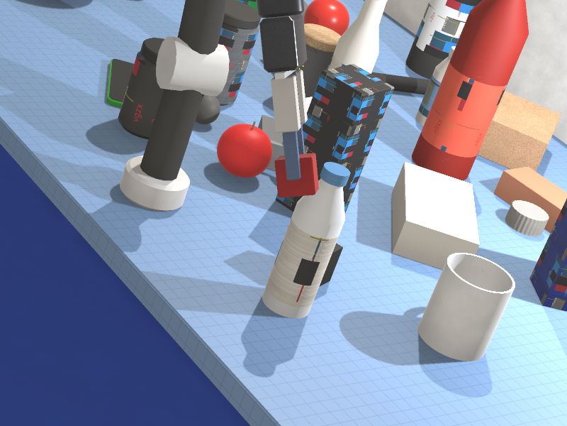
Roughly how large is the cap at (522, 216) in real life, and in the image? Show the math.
Real span: about 5.4 cm
Opposite edges: (509, 210), (544, 226)
Apparent span = sqrt((544 - 509)^2 + (226 - 210)^2) = 38 px
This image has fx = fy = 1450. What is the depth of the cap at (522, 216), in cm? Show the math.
Distance = focal length * real span / apparent span = 1450 * 5.4 / 38 = 206.1 cm
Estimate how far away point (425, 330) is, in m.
1.657
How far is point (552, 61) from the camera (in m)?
2.405
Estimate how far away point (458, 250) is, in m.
1.821
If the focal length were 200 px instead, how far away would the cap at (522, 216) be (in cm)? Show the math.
Distance = focal length * real span / apparent span = 200 * 5.4 / 38 = 28.4 cm
